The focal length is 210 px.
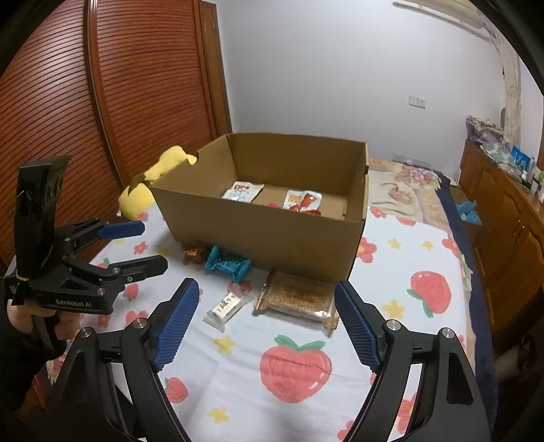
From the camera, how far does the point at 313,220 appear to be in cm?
19.9

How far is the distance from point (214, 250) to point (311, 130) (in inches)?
80.05

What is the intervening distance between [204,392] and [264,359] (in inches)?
3.30

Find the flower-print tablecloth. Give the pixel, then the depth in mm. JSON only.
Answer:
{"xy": [390, 272], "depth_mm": 270}

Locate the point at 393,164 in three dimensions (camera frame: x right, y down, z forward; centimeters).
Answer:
(82.9, -40.0, 113.9)

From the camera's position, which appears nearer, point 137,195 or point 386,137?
point 137,195

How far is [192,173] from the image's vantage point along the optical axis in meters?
0.374

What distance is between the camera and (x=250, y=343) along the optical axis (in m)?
0.222

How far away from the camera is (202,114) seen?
113.4cm

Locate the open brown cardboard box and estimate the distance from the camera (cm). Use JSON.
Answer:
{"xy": [272, 234], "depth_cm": 24.0}

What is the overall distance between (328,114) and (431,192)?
1.297 meters

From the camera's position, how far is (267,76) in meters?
1.751

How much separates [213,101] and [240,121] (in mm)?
1150

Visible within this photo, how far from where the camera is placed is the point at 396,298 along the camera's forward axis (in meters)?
0.237

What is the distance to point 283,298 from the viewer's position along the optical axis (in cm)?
24.6

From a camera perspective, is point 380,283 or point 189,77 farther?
point 189,77

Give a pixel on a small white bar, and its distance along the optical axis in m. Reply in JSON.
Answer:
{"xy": [227, 306], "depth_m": 0.248}

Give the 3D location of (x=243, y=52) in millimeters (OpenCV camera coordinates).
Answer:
(-236, -1814, 1631)

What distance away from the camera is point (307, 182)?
17.35 inches

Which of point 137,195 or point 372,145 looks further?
point 372,145
